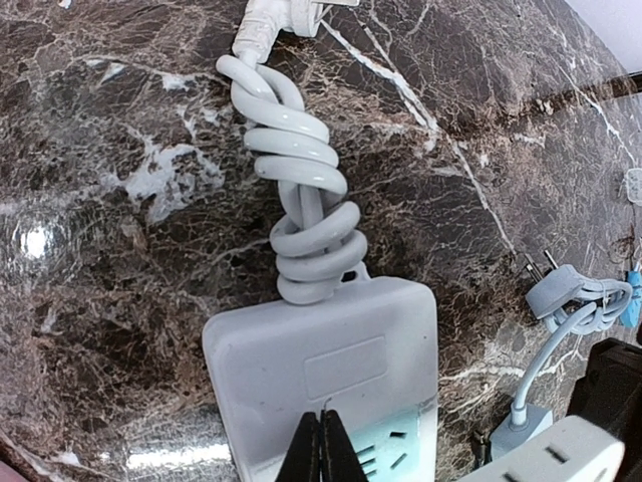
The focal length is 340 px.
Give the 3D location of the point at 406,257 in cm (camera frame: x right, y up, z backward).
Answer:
(4.1, -0.7, -14.6)

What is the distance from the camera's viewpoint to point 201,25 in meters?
0.108

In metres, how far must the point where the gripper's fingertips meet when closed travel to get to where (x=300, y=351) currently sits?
0.024

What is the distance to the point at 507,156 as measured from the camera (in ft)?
0.585

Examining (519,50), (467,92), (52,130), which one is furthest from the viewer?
(519,50)

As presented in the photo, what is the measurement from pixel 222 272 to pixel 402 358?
68 mm

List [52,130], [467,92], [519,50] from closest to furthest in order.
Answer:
1. [52,130]
2. [467,92]
3. [519,50]

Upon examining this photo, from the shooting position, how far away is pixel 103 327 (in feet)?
0.321

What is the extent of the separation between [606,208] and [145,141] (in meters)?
0.387

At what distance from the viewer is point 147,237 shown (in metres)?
0.104

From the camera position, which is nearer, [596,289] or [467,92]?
[467,92]

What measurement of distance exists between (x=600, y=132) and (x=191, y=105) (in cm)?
38.1

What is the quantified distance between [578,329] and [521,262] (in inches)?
2.62

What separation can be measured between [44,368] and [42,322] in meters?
0.016

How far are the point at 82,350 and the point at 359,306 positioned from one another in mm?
94

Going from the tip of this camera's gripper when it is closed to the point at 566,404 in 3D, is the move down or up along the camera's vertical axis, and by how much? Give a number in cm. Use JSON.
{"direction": "down", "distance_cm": 9.8}

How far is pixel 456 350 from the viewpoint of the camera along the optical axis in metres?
0.162

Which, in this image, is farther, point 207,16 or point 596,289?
point 596,289

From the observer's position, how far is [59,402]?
0.294ft

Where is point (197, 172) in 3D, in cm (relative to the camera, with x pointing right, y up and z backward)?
(-3.9, 2.4, -11.0)

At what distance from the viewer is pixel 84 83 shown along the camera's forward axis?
92 mm

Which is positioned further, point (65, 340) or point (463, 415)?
point (463, 415)

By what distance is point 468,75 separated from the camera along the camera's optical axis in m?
0.165

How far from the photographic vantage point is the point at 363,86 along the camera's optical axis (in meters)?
0.136

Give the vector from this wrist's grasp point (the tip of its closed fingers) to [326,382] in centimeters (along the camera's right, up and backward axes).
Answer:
(0.2, 1.2, -0.5)

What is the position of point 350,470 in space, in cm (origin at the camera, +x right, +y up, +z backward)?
(0.8, -4.8, -6.2)

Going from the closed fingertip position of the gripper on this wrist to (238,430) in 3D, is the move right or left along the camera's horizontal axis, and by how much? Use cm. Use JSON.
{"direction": "left", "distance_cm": 2.4}
